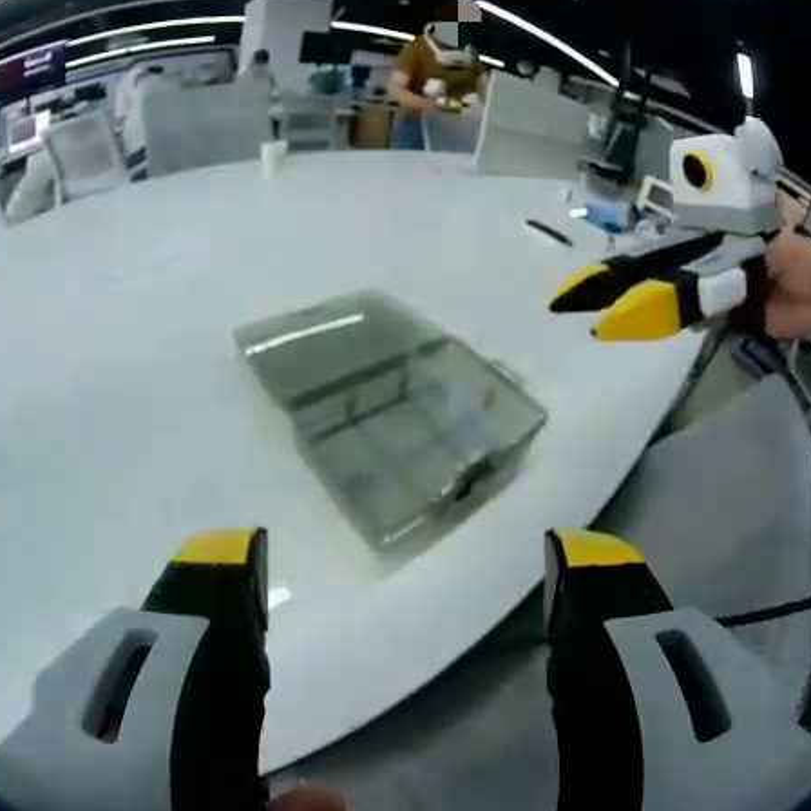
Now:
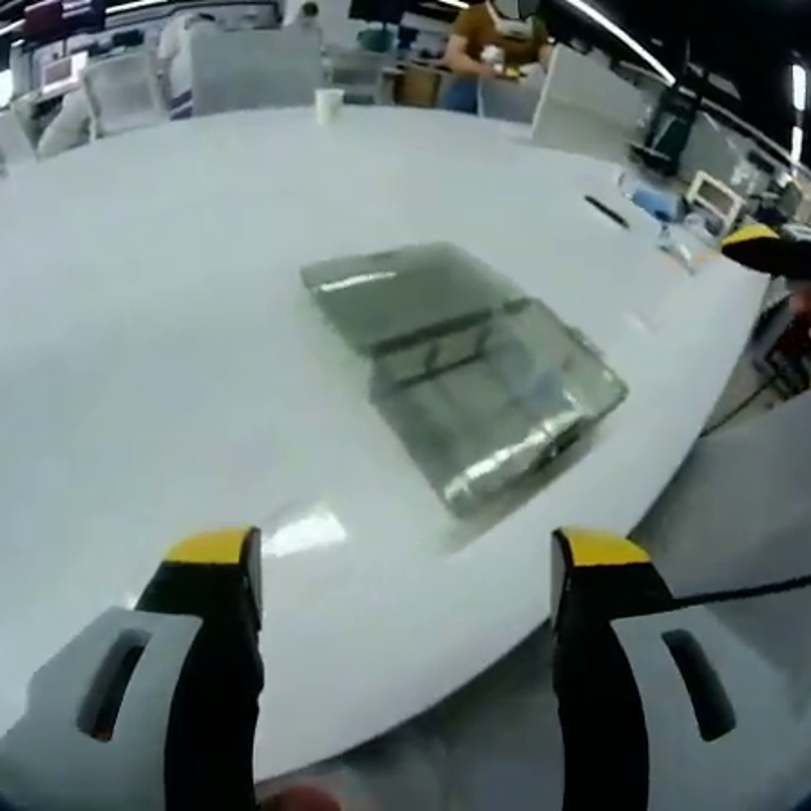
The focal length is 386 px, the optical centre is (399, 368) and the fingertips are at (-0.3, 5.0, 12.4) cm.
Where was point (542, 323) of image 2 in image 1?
[460, 359]
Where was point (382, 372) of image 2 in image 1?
[301, 424]
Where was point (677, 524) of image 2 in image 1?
[636, 535]
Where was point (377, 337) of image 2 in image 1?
[300, 390]
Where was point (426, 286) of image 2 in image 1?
[345, 338]
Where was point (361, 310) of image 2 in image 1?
[285, 366]
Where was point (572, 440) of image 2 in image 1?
[486, 471]
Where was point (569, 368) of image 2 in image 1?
[490, 400]
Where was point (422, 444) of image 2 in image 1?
[345, 488]
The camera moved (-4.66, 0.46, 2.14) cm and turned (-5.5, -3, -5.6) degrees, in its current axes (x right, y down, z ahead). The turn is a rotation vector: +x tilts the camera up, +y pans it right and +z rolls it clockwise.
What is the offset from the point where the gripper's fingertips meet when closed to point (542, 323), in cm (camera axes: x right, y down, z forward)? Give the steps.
Match in image 1: (460, 359)
Lens distortion: too large to triangulate
Depth by eye ≈ 31.1 cm
Right of the camera ≈ 12.1 cm
Down from the camera ≈ -3.9 cm
From the fingertips = (right, down, depth) - fingertips = (12.1, -3.9, 31.1) - (-0.3, 5.0, 12.4) = (12.4, -8.9, 18.7) cm
Between the fingers? no
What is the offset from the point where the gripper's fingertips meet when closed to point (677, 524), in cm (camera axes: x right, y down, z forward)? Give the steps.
Match in image 1: (636, 535)
Lens distortion: too large to triangulate
Depth by eye ≈ 23.0 cm
Right of the camera ≈ 22.3 cm
Down from the camera ≈ 12.4 cm
From the fingertips = (right, down, depth) - fingertips = (22.3, 12.4, 23.0) - (-0.3, 5.0, 12.4) = (22.6, 7.4, 10.6) cm
Between the fingers? no
